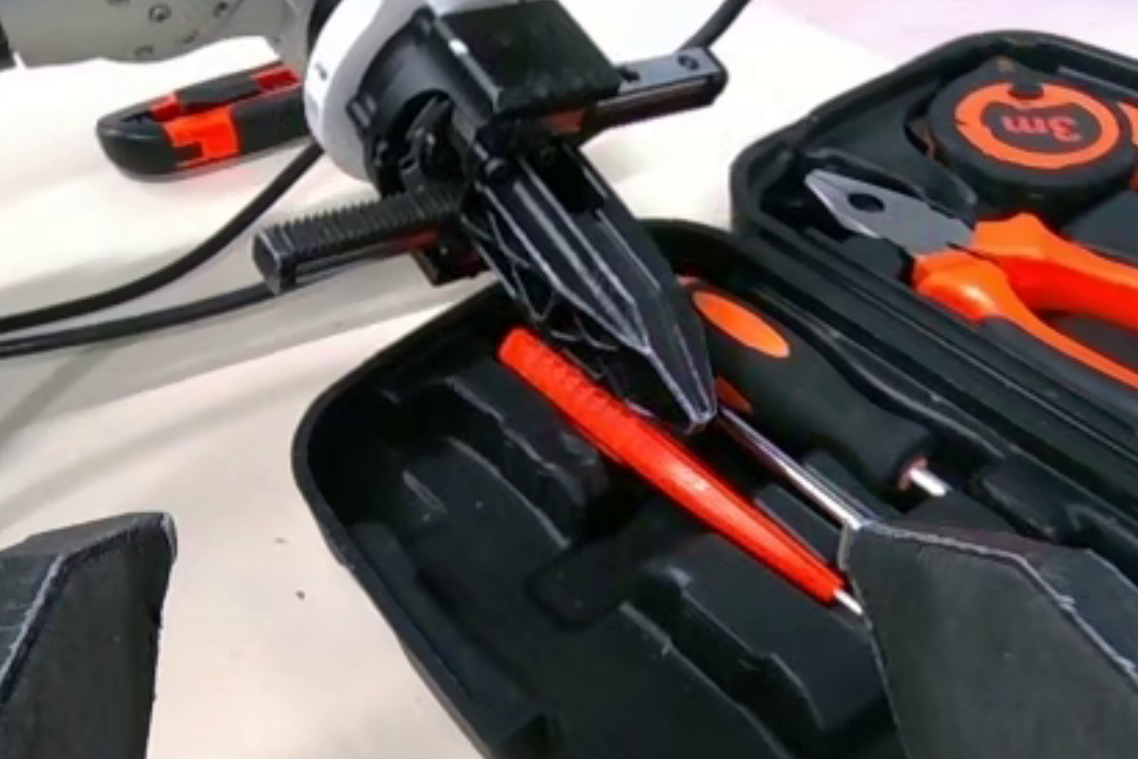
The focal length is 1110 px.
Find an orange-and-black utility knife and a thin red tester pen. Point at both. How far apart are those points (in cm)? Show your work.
Orange-and-black utility knife: pixel (195, 123), depth ≈ 38.4 cm
Thin red tester pen: pixel (632, 447), depth ≈ 25.3 cm
Difference across the image ≈ 17.7 cm
Depth difference = 38.4 - 25.3 = 13.1 cm
Distance = sqrt(difference across the image^2 + depth difference^2) = sqrt(17.7^2 + 13.1^2) = 22.0 cm
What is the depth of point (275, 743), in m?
0.239
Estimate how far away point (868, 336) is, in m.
0.264
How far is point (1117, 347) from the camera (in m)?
0.265
